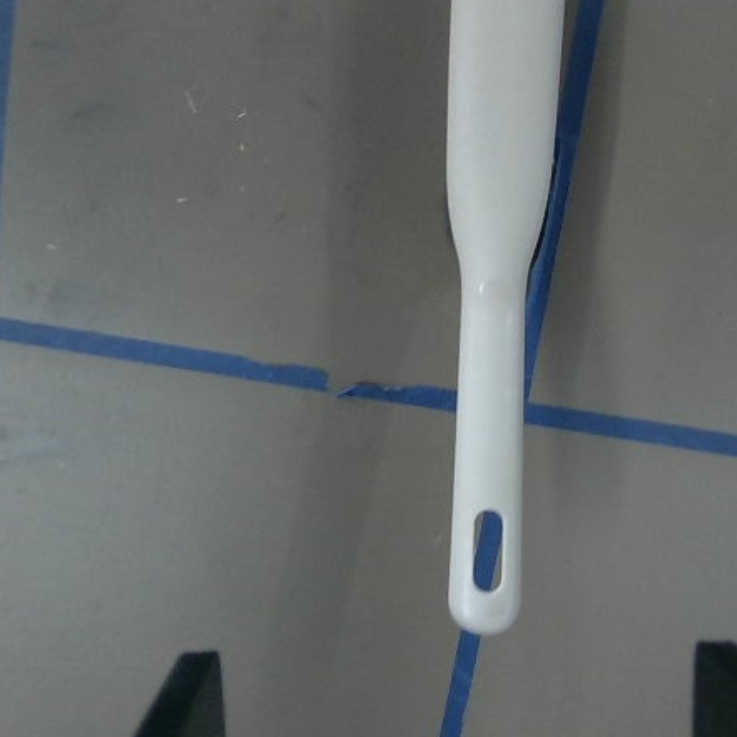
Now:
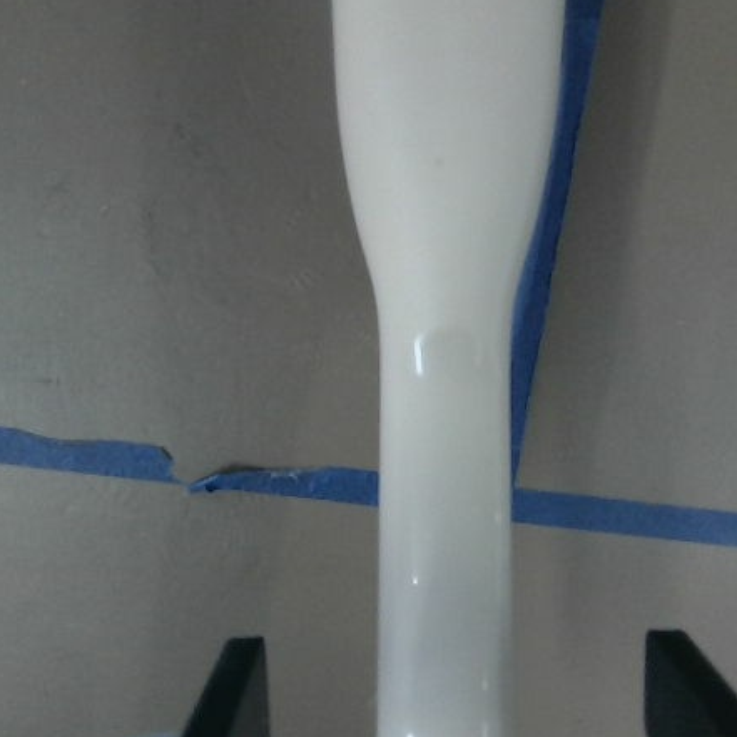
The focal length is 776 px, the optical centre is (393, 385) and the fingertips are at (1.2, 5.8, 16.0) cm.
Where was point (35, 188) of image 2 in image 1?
[268, 218]
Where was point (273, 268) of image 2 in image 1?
[394, 266]
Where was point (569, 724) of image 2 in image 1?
[559, 561]
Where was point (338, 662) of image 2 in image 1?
[417, 512]
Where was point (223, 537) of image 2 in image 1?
[354, 426]
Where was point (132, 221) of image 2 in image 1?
[319, 238]
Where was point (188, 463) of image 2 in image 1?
[337, 379]
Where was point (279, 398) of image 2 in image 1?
[393, 342]
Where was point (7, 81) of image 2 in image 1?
[259, 160]
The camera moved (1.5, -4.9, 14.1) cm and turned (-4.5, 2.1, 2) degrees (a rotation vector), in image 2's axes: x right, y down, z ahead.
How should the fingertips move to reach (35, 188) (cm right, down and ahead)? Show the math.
Same point in image 1: (268, 218)
Lens distortion: small
Corrected for the turn = (268, 218) rotated by (4.5, -2.1, -2) degrees = (229, 157)
Parallax in x = 229 - 35 = 194 px
Pixels from centre = 229 - 393 = -164 px
Depth = (focal length × move right - pixels from centre × move ahead) / parallax = (776 × 1.5 - (-164) × 14.1) / 194 = (1164 - (-2312.4)) / 194 = 3476.4 / 194 = 17.9 cm
Right of the camera = (x - centre x) × depth / focal length = (35 - 393) × 17.9 / 776 = -8.3 cm
Down from the camera = (y - centre y) × depth / focal length = (188 - 385) × 17.9 / 776 = -4.5 cm
From the fingertips = (right, down, depth) - fingertips = (-8.3, -4.5, 17.9) - (1.2, 5.8, 16.0) = (-9.5, -10.3, 1.9) cm
Would closing now pinch that exact spot? no
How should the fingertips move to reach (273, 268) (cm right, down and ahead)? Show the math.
Same point in image 1: (394, 266)
Lens distortion: small
Corrected for the turn = (394, 266) rotated by (4.5, -2.1, -2) degrees = (360, 203)
Parallax in x = 360 - 273 = 87 px
Pixels from centre = 360 - 393 = -33 px
Depth = (focal length × move right - pixels from centre × move ahead) / parallax = (776 × 1.5 - (-33) × 14.1) / 87 = (1164 - (-465.3)) / 87 = 1629.3 / 87 = 18.7 cm
Right of the camera = (x - centre x) × depth / focal length = (273 - 393) × 18.7 / 776 = -2.9 cm
Down from the camera = (y - centre y) × depth / focal length = (268 - 385) × 18.7 / 776 = -2.8 cm
From the fingertips = (right, down, depth) - fingertips = (-2.9, -2.8, 18.7) - (1.2, 5.8, 16.0) = (-4.1, -8.6, 2.7) cm
Would closing now pinch that exact spot? no
